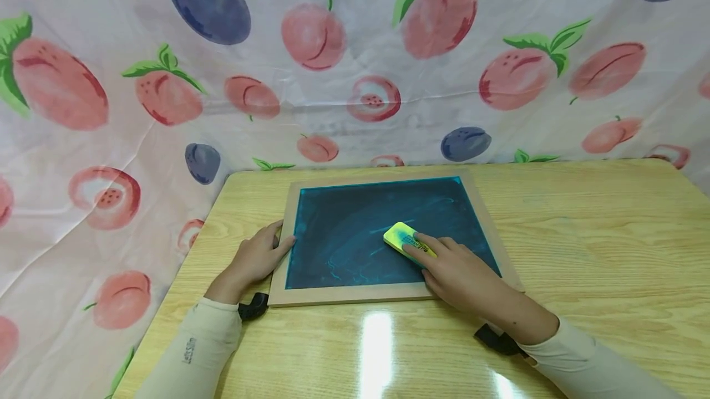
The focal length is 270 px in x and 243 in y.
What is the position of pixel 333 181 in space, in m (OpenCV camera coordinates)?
(-0.046, -0.048, 0.608)

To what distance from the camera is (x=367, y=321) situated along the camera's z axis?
41.1 centimetres

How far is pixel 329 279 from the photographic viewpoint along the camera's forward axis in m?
0.447

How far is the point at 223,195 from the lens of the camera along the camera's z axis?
63.0 centimetres

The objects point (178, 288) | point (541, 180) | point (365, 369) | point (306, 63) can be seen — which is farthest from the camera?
point (541, 180)

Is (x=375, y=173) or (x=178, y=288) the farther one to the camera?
(x=375, y=173)

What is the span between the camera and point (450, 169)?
60.2 centimetres

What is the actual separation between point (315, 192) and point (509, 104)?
414 mm

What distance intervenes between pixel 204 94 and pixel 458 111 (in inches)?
18.68

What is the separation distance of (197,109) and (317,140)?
0.241m

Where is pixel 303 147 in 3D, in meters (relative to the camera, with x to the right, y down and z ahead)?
(-0.109, -0.130, 0.588)

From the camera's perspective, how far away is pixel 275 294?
0.440 metres

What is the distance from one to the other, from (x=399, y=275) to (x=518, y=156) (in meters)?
0.405

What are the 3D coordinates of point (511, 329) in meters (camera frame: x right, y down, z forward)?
(0.181, 0.164, 0.305)

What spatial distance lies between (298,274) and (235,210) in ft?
0.798

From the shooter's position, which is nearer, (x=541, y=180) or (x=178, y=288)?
(x=178, y=288)

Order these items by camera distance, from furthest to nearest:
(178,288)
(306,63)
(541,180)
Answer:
(541,180), (178,288), (306,63)

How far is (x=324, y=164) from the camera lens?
639 millimetres

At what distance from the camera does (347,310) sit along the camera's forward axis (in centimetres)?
42.5

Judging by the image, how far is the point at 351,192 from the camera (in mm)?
582

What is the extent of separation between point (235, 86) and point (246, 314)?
16.58 inches

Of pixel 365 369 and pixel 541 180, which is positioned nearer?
pixel 365 369

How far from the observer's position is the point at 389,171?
0.622 m
